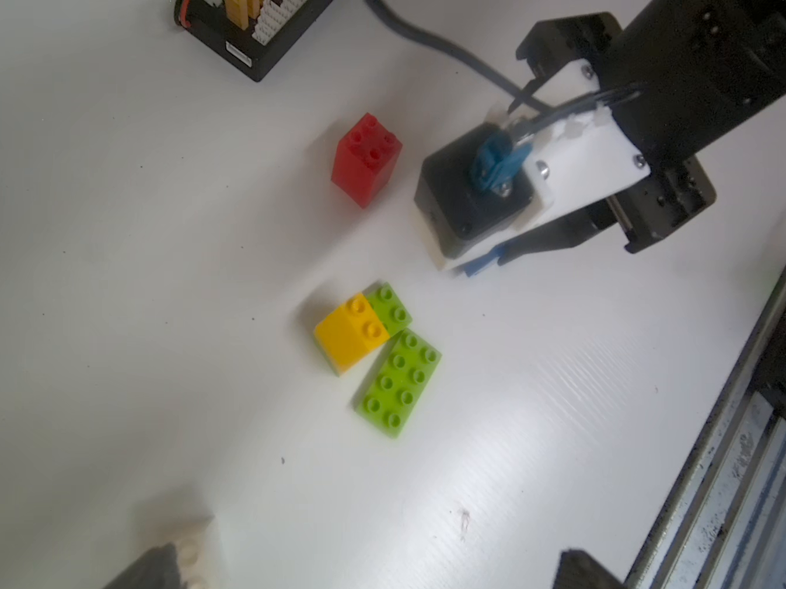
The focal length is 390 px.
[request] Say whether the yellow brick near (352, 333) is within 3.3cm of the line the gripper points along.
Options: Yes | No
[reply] Yes
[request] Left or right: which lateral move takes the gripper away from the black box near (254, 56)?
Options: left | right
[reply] right
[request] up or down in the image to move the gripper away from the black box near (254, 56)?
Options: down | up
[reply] down
